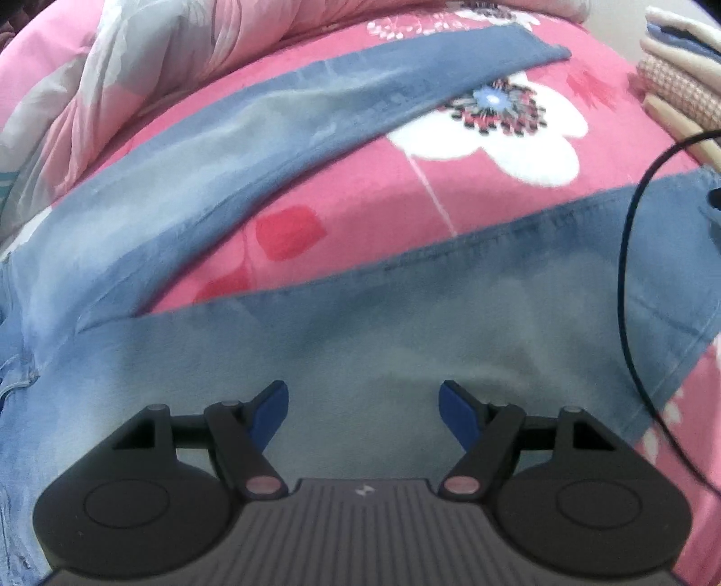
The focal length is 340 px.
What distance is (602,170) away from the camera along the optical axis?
0.22m

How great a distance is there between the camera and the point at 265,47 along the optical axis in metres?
0.30

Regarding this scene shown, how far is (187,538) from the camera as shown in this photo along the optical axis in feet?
0.14

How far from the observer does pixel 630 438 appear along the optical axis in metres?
0.14

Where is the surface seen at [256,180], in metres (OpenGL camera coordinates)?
(-0.072, 0.087, -0.207)

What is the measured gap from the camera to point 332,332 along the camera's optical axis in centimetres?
16.9

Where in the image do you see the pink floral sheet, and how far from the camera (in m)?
(383, 189), 0.210 m

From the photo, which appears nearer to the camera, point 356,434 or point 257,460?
point 257,460

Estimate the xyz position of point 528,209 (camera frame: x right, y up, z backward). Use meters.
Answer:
(0.110, 0.066, -0.199)

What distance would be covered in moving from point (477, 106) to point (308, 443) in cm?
28.8

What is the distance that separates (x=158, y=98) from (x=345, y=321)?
0.37 m

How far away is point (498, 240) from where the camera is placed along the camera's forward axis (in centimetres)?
18.7

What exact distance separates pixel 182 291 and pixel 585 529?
0.22 metres

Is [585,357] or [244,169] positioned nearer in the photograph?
[585,357]

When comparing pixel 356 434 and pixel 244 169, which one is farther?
pixel 244 169

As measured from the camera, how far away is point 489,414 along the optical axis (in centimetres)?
9.7

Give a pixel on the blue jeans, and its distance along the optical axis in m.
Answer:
[360, 324], 0.171 m

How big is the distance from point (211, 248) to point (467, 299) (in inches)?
6.27

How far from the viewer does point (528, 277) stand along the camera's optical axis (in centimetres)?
17.7
